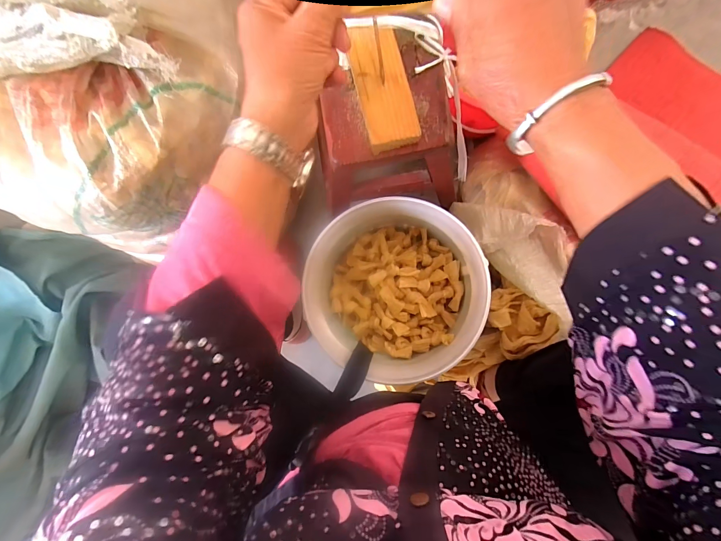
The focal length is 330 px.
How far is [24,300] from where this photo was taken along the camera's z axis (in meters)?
0.69

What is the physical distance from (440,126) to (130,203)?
330mm

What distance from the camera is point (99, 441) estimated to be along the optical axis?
0.594 feet

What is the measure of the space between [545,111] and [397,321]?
1.347 feet

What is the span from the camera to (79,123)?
0.32m

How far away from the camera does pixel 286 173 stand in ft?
0.77

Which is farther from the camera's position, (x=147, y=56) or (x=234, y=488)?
(x=147, y=56)

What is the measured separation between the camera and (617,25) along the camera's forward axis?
69.5cm

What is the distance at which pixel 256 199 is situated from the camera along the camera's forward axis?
217 mm

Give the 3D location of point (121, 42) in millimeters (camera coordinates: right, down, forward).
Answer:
(-194, -185, 269)

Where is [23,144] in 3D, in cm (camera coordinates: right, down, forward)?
(-31.7, -11.9, 31.1)

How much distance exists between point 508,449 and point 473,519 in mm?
110

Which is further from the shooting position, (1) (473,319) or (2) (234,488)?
(1) (473,319)

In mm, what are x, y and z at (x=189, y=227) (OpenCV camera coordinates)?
(-110, -28, 213)

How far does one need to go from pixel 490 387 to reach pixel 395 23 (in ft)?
1.89

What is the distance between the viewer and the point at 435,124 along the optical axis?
307 mm

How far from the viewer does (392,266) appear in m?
0.54

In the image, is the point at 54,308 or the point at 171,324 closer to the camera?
the point at 171,324

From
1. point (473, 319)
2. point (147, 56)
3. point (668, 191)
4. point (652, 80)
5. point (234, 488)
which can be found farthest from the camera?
point (652, 80)

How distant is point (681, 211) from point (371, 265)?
421 mm

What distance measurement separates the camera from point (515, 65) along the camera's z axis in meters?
0.20

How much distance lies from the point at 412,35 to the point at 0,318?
36.91 inches

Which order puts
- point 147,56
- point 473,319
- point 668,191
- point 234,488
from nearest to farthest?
point 668,191 < point 234,488 < point 147,56 < point 473,319
